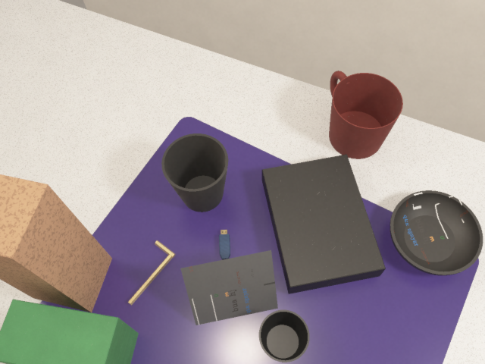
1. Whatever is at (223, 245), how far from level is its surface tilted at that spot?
2°
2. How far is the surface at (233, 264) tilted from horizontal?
62°
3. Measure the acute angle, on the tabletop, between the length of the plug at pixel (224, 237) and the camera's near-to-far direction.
0°
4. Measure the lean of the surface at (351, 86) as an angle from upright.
4°
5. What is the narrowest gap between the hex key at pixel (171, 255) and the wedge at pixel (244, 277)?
41 mm
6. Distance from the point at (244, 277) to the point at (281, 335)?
82 mm
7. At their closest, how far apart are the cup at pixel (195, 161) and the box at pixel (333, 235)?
47 mm
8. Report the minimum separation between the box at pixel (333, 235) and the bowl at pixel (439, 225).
20 mm
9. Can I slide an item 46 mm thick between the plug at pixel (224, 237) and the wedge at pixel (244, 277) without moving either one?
no
